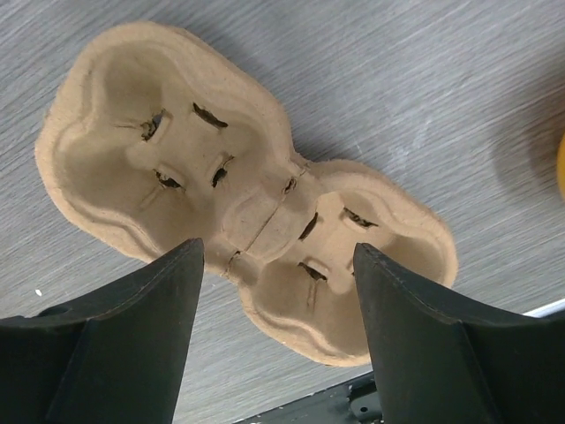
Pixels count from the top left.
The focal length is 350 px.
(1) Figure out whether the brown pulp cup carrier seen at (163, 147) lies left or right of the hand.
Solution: left
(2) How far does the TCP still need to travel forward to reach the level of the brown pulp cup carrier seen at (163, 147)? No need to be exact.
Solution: 7 centimeters
